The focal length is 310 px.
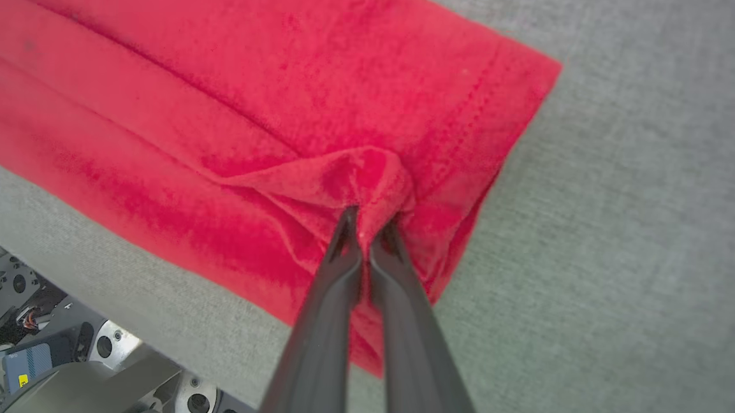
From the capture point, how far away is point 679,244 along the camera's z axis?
0.094m

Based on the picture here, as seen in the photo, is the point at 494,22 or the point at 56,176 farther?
the point at 56,176

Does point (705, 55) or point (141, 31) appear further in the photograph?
point (141, 31)

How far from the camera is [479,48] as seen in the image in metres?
0.093

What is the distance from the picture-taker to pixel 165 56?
11.4 centimetres

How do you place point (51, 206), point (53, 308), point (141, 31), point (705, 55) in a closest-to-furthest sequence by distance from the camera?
1. point (705, 55)
2. point (141, 31)
3. point (51, 206)
4. point (53, 308)

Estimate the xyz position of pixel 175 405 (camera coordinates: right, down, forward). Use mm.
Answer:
(-218, 226, 345)

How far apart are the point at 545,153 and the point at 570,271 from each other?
3.9cm

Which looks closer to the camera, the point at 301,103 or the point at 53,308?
the point at 301,103

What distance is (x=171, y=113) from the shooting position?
11.1cm

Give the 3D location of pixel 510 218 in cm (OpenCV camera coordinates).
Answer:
(4.6, 0.4, 10.1)

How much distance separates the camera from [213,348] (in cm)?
13.5

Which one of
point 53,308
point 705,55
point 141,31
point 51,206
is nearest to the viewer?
point 705,55

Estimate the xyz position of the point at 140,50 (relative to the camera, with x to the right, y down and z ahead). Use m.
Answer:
(-0.089, -0.061, 0.116)

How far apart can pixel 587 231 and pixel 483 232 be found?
0.104 feet

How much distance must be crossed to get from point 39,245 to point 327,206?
0.163 metres

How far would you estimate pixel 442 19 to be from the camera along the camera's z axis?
0.095 m

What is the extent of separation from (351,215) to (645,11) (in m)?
0.109

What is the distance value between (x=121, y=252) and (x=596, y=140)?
0.190 meters

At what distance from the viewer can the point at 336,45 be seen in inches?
4.01

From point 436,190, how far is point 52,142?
0.543 ft

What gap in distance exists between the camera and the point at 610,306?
0.099m

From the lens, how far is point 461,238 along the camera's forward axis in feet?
0.334
